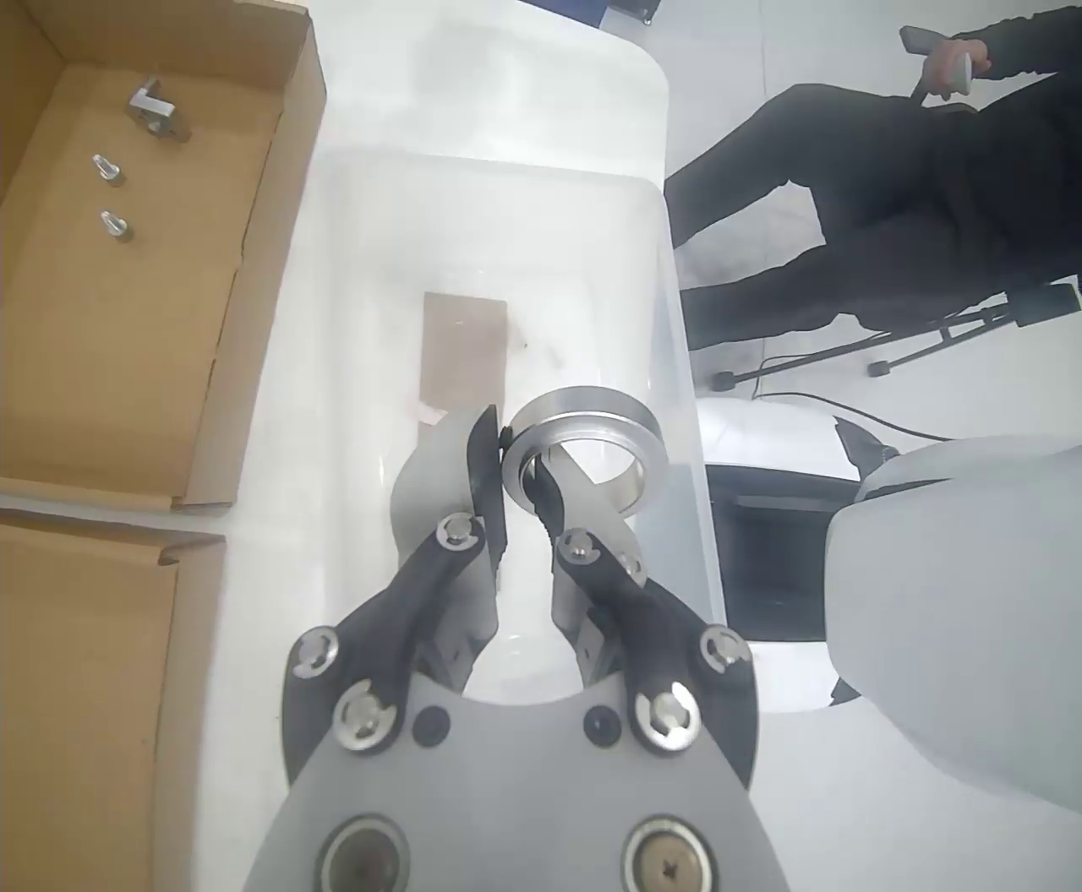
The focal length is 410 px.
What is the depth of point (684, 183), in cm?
91.1
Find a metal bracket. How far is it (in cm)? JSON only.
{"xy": [155, 111], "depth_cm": 24.1}
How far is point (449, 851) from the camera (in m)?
0.05
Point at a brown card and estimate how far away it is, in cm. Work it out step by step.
Position in the image: (463, 348)
Edge pixels: (421, 352), (506, 359)
Size in pixels = √((506 − 421)² + (359 − 352)²) = 85 px
True size ≈ 6.2 cm
Distance from the camera = focal length × true size / size in pixels = 410 × 6.2 / 85 = 29.9 cm
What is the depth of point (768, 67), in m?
1.45
